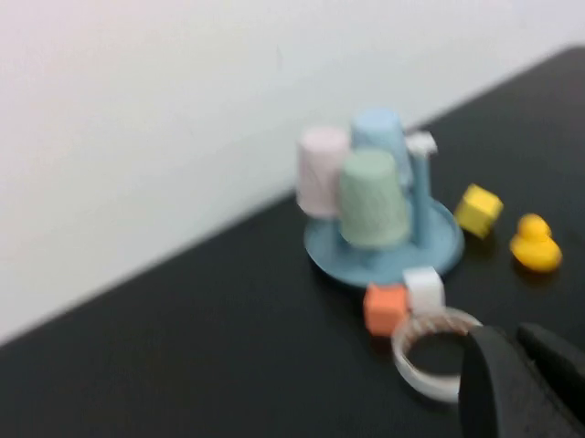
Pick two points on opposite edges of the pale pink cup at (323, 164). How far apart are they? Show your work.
Real size ≈ 11.3 cm
Edge pixels: (322, 218), (324, 126)
Size in pixels = √((324 − 322)² + (218 − 126)²) = 92 px
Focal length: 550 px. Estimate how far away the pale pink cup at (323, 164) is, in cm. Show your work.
Depth = focal length × real size ÷ size in pixels = 550 × 11.3 ÷ 92 = 67.6 cm
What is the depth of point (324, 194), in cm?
67.0
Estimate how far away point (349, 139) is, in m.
0.652
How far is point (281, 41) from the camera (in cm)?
73.7
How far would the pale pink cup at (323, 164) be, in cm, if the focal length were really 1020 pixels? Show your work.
Depth = focal length × real size ÷ size in pixels = 1020 × 11.3 ÷ 92 = 125.3 cm
